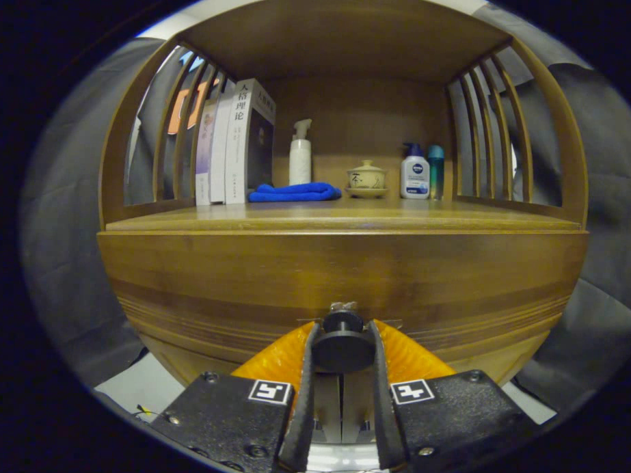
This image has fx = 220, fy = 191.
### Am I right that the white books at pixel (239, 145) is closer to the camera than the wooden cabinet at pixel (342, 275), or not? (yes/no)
no

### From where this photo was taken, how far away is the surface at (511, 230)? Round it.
11 centimeters

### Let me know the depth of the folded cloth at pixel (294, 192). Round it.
34 centimeters

